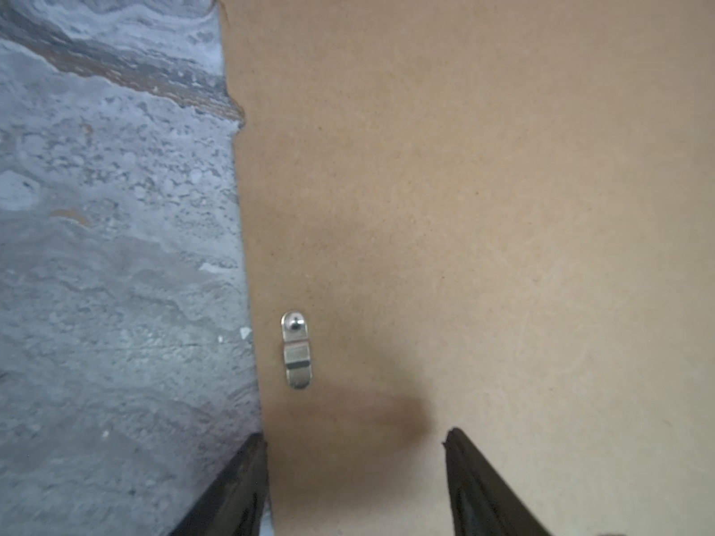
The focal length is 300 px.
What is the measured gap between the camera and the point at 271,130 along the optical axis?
0.100 meters

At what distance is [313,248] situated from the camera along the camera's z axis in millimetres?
103

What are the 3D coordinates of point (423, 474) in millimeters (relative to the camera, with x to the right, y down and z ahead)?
(24, 69, 106)

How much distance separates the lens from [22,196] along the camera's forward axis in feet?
0.273

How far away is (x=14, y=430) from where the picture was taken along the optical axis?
8.1 cm

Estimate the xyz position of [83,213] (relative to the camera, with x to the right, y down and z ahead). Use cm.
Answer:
(-7.9, -1.5, 8.7)

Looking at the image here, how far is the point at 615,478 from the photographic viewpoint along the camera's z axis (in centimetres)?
11.7

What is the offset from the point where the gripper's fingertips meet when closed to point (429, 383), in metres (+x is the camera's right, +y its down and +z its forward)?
(0.026, -0.014, 0.013)

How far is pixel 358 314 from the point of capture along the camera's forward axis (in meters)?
0.104

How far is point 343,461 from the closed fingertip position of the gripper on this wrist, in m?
0.014

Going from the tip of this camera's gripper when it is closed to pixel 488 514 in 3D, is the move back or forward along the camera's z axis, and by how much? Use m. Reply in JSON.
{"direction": "back", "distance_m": 0.030}

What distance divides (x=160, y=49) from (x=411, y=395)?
5.18 inches

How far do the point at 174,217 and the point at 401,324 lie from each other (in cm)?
8.0

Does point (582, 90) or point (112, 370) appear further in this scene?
point (582, 90)

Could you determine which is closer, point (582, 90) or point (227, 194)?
point (227, 194)

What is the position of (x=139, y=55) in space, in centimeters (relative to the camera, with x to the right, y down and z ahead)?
(-6.6, -6.0, 9.1)

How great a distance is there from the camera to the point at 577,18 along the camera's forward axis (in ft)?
0.401

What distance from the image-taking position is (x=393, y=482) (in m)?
0.105

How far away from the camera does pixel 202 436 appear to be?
3.66 inches

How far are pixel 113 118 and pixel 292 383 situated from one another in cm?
9.3

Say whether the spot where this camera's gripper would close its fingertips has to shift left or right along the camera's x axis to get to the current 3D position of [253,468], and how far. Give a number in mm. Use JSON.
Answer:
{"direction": "left", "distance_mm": 27}

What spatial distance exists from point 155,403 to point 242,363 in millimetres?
26

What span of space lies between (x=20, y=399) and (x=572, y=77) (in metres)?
0.209

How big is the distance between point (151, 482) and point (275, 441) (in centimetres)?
3.7

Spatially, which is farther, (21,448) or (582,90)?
(582,90)
